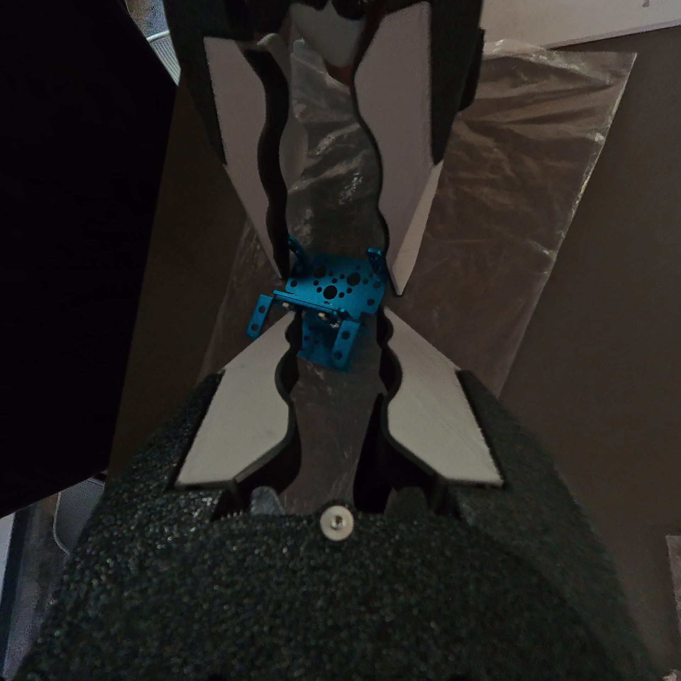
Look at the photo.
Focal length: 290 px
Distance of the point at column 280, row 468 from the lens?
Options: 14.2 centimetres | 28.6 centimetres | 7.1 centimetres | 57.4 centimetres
7.1 centimetres
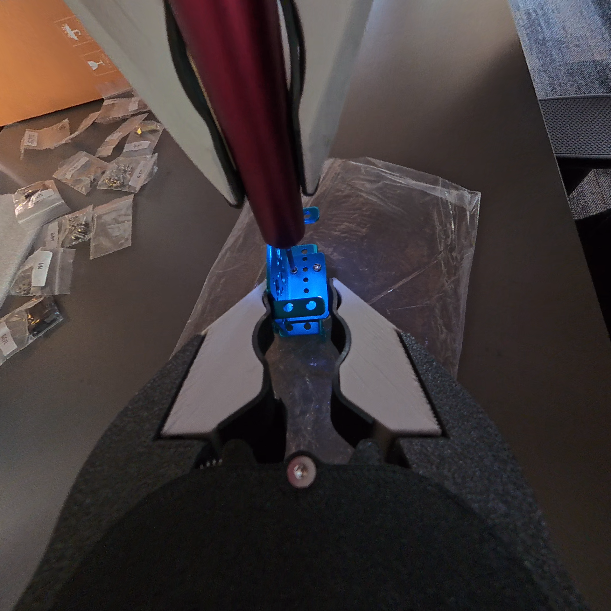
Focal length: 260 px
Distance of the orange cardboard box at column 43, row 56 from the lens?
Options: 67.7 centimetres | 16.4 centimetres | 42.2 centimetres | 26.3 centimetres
26.3 centimetres
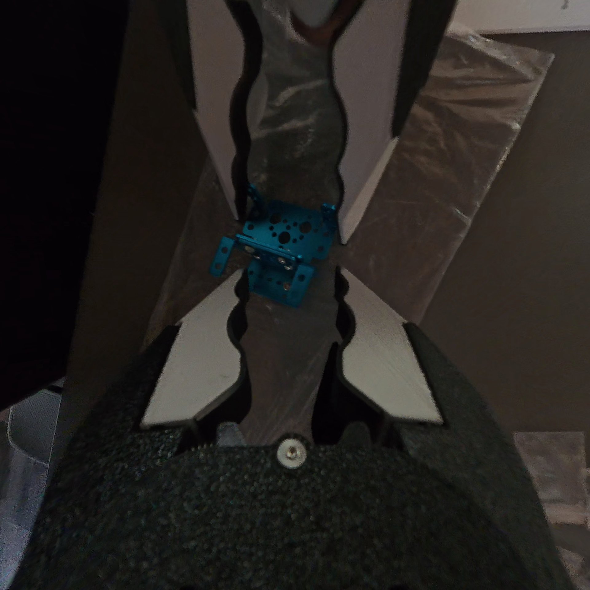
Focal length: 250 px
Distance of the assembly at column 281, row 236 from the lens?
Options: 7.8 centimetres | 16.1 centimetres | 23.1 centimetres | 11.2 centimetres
16.1 centimetres
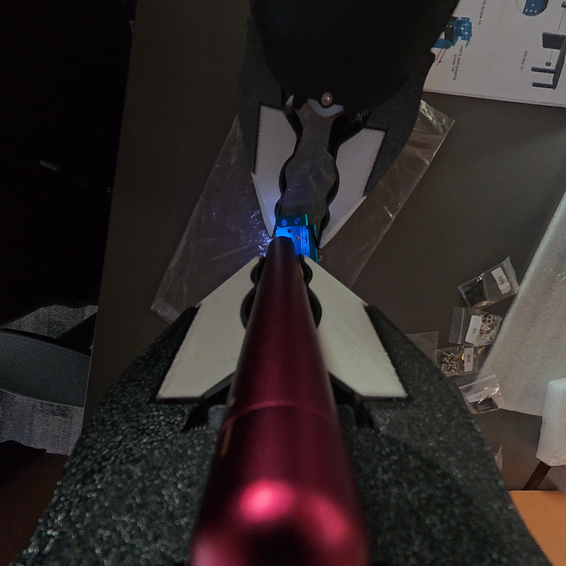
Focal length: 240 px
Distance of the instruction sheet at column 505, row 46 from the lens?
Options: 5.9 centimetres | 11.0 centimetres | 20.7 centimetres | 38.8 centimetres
20.7 centimetres
